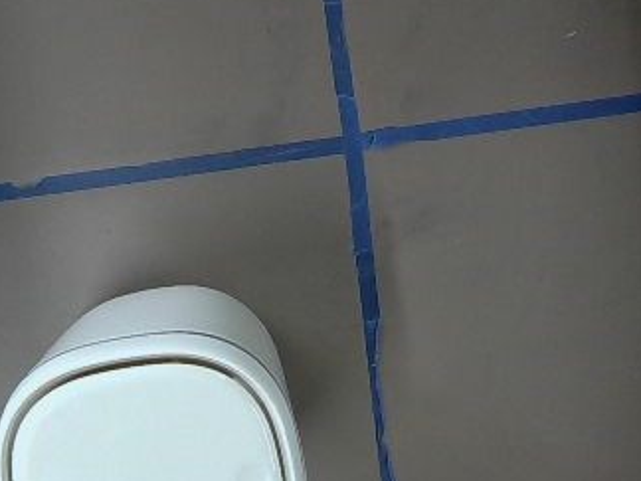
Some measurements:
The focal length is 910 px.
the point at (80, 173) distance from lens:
49.8 centimeters.
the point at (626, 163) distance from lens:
52.1 centimeters.
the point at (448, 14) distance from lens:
49.8 centimeters.
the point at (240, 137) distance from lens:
50.2 centimeters.
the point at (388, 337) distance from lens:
53.0 centimeters.
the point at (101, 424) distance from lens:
38.5 centimeters.
